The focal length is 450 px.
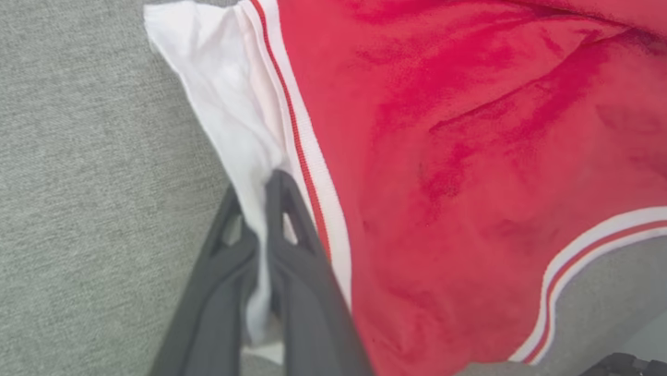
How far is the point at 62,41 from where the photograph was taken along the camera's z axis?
0.17m

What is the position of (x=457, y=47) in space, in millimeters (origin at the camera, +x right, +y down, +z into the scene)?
(59, -68, 219)

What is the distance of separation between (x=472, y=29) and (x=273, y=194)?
17.3 cm

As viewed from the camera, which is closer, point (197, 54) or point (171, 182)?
point (197, 54)

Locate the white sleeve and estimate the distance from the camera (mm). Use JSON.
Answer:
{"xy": [207, 56], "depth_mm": 138}

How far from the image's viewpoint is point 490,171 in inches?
8.37

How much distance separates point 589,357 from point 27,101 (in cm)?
28.6

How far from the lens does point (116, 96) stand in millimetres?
171

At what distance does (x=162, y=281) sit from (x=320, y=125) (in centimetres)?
8.6

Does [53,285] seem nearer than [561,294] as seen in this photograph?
Yes

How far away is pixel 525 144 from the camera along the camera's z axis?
22.3 cm

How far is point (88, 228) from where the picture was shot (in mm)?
156

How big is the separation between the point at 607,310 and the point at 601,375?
0.34 m

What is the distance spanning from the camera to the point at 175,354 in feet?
0.20

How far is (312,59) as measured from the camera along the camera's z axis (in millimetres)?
189

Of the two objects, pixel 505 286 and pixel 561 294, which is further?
pixel 561 294

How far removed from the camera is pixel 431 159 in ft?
0.68

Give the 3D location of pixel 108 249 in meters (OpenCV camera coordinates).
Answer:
(-0.082, 0.023, 0.157)
